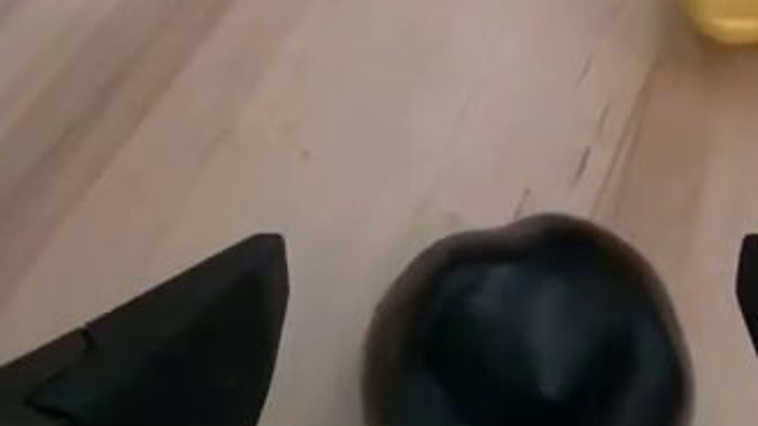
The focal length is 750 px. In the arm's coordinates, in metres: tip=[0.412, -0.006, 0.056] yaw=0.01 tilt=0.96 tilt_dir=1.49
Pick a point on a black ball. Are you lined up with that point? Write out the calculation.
Black ball: at (529, 378)
Spot straight below the gripper: (504, 310)
Offset right in the picture ≈ 0.004 m
Offset up in the picture ≈ -0.010 m
Picture right, in the arm's axes = (cos(yaw), sin(yaw)) = (cos(0.01), sin(0.01)) = (1.000, 0.010)
Picture up, in the arm's axes = (-sin(yaw), cos(yaw)) = (-0.010, 1.000)
Move = offset right × picture right + offset up × picture up = 0.004 × (1.000, 0.010) + (-0.010) × (-0.010, 1.000) = (0.004, -0.010) m
New position = tip + move = (0.412, -0.006) + (0.004, -0.010) = (0.416, -0.016) m
Distance to move = √(0.004² + (-0.010)²) = 0.011 m
Lined up (within 0.02 m)? 0.011 < 0.02, so yes
